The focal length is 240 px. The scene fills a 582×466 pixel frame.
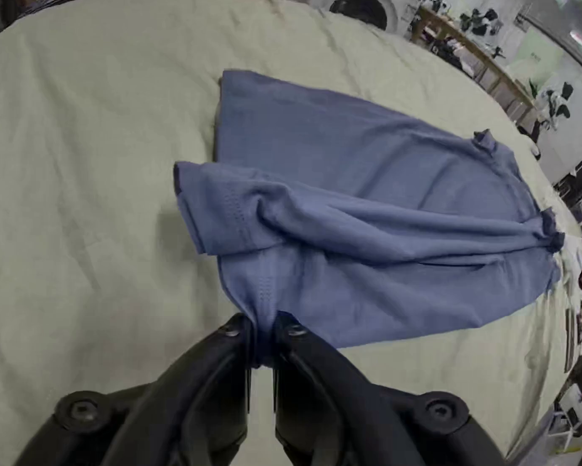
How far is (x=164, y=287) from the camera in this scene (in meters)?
0.128

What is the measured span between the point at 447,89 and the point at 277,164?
0.600 m

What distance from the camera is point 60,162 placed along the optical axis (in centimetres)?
12.4

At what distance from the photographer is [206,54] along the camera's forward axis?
22.8 centimetres

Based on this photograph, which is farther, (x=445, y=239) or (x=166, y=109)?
(x=445, y=239)

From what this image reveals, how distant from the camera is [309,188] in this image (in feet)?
0.577

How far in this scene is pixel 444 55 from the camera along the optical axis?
276.9cm

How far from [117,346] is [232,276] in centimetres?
8.4

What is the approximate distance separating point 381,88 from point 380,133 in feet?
0.494

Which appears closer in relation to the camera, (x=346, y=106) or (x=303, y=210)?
(x=303, y=210)

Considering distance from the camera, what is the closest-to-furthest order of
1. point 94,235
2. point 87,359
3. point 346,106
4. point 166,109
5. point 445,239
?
point 87,359 → point 94,235 → point 166,109 → point 445,239 → point 346,106

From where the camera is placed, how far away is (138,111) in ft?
0.541

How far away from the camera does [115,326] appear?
0.358ft

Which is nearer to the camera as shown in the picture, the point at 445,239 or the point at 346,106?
the point at 445,239

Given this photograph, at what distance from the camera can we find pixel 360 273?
16.8 centimetres

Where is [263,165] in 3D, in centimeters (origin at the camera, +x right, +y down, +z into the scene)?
(-2.1, -5.3, 18.2)

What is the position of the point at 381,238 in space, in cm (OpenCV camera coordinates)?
(6.7, 0.5, 17.0)

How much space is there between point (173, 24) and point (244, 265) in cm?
39.5

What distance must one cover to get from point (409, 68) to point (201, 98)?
0.501 meters

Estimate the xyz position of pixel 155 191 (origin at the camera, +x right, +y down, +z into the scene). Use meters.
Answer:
(-0.093, -0.028, 0.147)

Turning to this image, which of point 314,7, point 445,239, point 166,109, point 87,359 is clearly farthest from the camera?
point 314,7

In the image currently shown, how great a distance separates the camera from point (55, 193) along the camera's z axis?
0.116 meters

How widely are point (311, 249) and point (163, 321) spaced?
10.4 centimetres
